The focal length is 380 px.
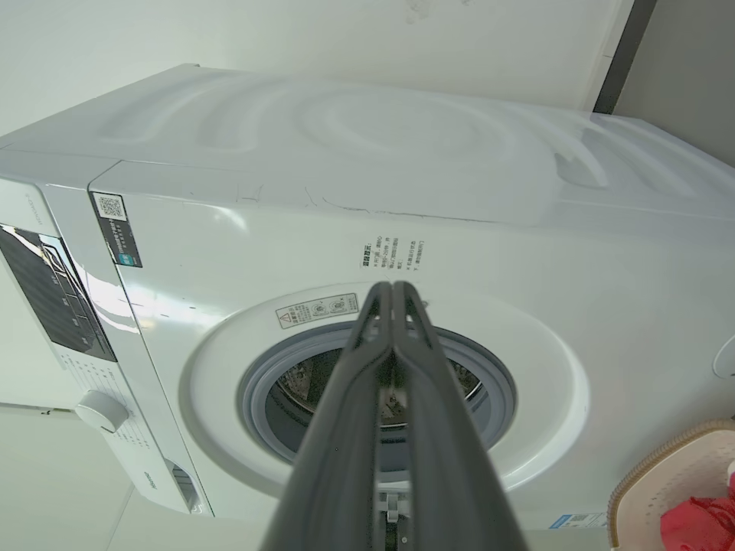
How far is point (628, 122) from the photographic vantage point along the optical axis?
68.6 centimetres

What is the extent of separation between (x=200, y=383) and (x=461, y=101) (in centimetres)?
60.3

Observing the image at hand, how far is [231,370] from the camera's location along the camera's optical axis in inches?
16.78

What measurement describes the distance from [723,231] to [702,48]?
1.538ft

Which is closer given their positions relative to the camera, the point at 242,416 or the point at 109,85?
the point at 242,416

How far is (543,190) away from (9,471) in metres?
1.657

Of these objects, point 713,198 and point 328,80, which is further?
point 328,80

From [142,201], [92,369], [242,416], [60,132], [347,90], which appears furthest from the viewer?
[347,90]

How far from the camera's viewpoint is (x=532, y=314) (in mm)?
339

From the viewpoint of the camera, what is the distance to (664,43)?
0.643 m

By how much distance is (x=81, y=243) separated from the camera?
312 mm

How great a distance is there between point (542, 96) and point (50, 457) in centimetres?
174.7

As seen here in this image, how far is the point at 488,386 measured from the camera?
0.432 meters

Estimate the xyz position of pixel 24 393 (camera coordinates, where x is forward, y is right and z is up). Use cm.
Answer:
(135.2, -121.2, -41.9)

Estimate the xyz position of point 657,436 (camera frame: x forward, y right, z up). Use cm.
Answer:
(46.9, 38.4, -21.4)

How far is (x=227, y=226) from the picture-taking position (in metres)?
0.294

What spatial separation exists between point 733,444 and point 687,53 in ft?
2.056

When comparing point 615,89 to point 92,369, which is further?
point 615,89

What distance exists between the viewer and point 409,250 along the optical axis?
301 millimetres

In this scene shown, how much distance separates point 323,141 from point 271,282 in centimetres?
17.1

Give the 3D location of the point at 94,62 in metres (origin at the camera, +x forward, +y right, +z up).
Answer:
(0.773, -0.558, 0.436)

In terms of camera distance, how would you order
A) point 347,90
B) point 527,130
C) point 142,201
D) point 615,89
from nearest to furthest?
point 142,201 → point 527,130 → point 347,90 → point 615,89

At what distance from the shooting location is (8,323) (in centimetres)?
113.8
